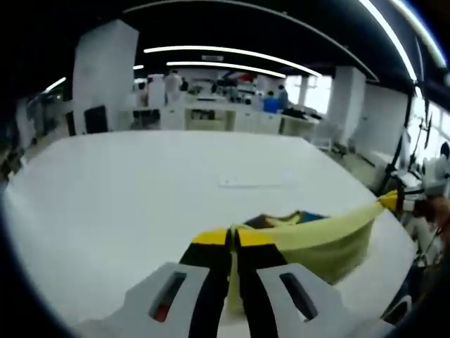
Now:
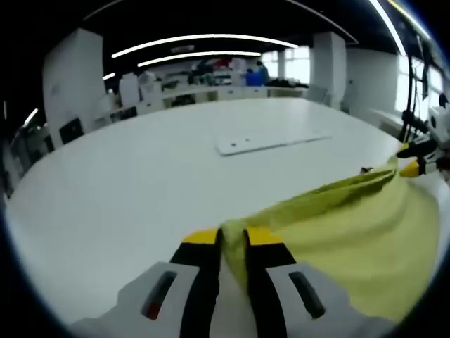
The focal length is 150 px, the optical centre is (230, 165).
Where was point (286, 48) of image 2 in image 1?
[310, 75]
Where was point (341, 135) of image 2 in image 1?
[306, 183]
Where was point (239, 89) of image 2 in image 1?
[256, 113]
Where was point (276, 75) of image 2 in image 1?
[296, 100]
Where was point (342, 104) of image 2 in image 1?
[350, 141]
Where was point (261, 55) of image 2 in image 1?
[286, 77]
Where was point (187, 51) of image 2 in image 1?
[216, 60]
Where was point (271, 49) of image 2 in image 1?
[296, 73]
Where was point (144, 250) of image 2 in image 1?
[179, 222]
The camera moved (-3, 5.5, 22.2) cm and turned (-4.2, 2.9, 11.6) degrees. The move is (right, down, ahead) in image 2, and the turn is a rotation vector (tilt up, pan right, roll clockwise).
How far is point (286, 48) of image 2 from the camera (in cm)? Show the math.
Same point in image 1: (310, 75)
Lens distortion: too large to triangulate
Depth: about 411.5 cm
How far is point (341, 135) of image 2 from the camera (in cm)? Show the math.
Same point in image 1: (306, 183)
Lens distortion: too large to triangulate
Depth: about 32.5 cm
